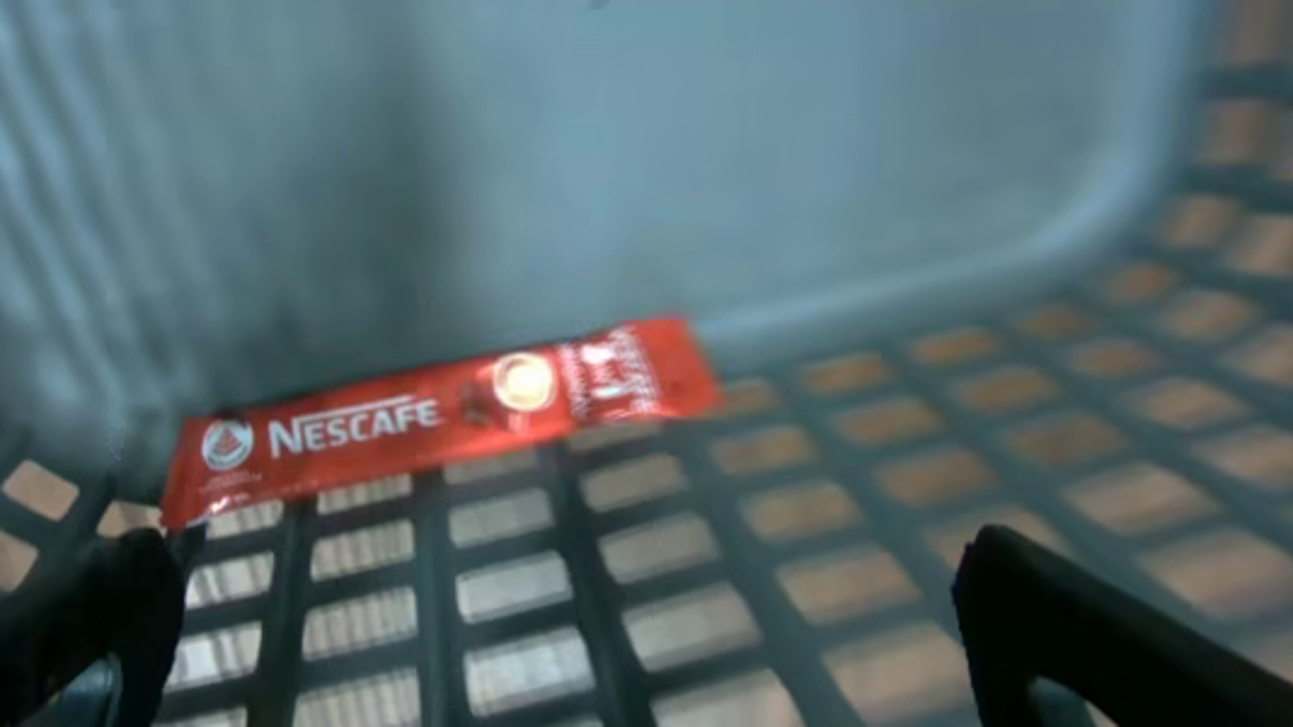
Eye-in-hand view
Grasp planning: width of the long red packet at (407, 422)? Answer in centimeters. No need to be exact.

3

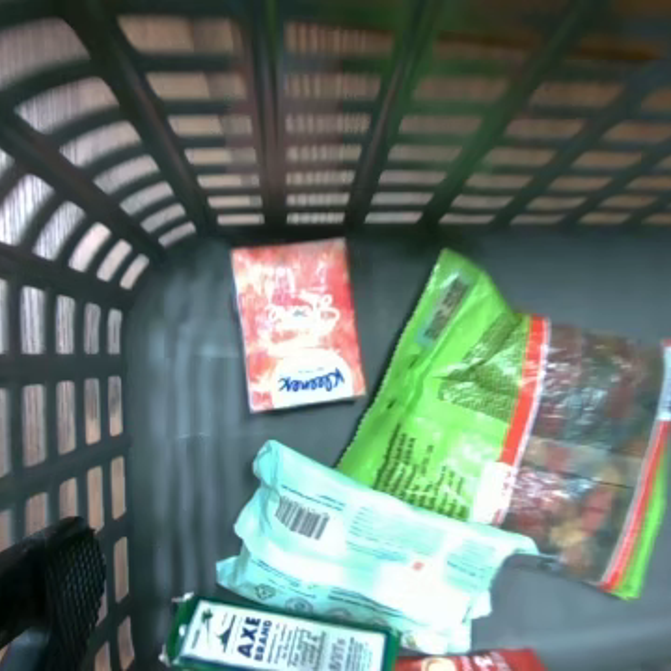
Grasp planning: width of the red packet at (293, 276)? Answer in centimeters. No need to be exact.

5

